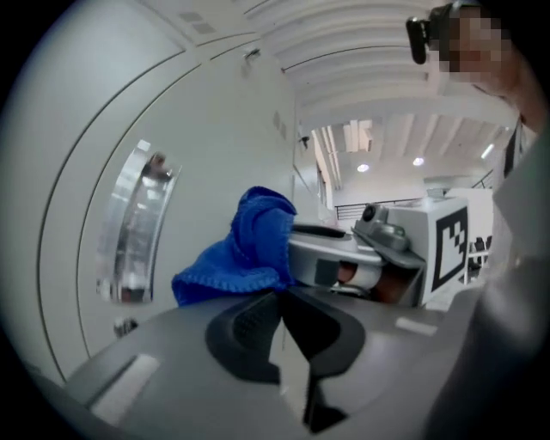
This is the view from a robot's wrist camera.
[request] quick q: the spot at [301, 265] under 20 centimeters from the cam? Answer yes or no.
[reply] Yes
[request] Find the distance between the spot at [278, 143] and the camera. [centimetres] Round it.
[reply] The camera is 27 centimeters from the spot at [278, 143].
[request] is the spot at [360, 129] behind the spot at [311, 238] depth-wise
Answer yes or no.
[reply] Yes
[request] Distance of the spot at [277, 167] from the lens in centimetres? Round it.
[reply] I'd say 26 centimeters.
[request] Which sits further from the lens, the spot at [174, 184] or the spot at [379, 254]?
[reply] The spot at [174, 184] sits farther back.
[request] Work out how far the spot at [301, 265] is from the spot at [174, 184]. [centimetres] Round it.
[reply] approx 12 centimeters
